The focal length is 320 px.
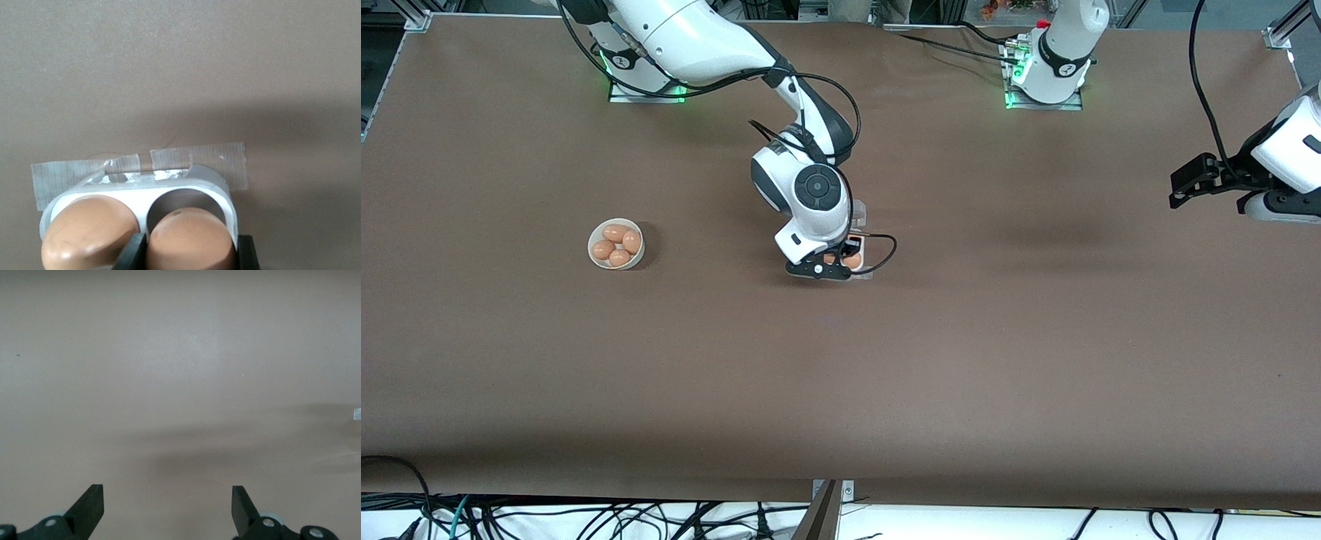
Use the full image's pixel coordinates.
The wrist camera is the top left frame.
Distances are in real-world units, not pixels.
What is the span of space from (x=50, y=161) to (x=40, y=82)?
0.048 metres

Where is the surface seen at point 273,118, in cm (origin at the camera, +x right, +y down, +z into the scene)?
(5.5, -1.0, 18.7)

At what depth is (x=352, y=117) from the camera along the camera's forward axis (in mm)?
182

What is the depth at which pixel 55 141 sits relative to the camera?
0.664 ft

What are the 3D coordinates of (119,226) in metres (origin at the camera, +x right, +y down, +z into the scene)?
(-0.028, 0.043, 0.153)

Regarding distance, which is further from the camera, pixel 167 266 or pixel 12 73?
pixel 12 73

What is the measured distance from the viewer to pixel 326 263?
0.201m

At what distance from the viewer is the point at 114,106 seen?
0.195m

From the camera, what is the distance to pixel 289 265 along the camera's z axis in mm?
203

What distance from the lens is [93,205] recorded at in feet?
0.506

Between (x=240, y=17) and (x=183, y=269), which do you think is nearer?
(x=183, y=269)

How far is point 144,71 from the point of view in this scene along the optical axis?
18.9 centimetres

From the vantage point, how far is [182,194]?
16.2cm

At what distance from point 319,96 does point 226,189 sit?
78mm

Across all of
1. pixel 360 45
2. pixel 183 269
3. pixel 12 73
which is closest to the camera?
pixel 183 269

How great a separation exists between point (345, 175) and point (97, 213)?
144 mm

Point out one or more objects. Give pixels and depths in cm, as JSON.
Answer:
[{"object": "whitish tray", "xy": [220, 188], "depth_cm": 16.7}, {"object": "egg", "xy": [190, 261], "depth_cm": 12.9}]

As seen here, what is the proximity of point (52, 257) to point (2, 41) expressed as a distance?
0.126 metres
